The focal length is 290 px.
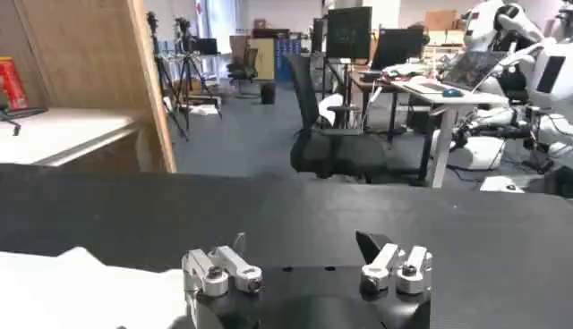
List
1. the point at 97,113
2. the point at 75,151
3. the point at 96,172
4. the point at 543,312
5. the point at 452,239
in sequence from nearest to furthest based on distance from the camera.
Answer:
the point at 543,312 < the point at 452,239 < the point at 96,172 < the point at 75,151 < the point at 97,113

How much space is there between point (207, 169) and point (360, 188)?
232.9 cm

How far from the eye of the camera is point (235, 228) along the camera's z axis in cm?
44.6

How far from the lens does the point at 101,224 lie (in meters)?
0.46

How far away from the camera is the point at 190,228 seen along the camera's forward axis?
44.7 centimetres

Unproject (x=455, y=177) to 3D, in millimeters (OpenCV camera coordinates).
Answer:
(1333, 73, 2325)

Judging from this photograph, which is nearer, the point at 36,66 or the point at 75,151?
the point at 75,151

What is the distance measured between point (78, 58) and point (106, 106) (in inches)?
9.43

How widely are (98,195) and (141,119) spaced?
74.0 centimetres

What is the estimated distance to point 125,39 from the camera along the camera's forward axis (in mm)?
1322

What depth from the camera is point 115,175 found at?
62.7 centimetres

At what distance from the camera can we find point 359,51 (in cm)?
214.2

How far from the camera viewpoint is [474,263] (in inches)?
14.43

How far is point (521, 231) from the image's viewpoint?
0.42m

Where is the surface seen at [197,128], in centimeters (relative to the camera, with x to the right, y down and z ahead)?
(-124.8, -54.5, 396.9)

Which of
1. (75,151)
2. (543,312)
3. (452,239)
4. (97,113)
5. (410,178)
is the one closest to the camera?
(543,312)

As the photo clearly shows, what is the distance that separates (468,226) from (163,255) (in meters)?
0.45

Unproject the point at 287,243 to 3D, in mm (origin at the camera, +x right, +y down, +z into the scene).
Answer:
(-2, 105, 409)

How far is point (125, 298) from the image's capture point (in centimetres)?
30.7

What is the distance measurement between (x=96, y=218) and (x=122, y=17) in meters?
1.19

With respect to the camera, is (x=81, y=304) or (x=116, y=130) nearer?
(x=81, y=304)

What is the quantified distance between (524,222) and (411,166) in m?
2.29

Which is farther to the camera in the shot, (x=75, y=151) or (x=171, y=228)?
(x=75, y=151)
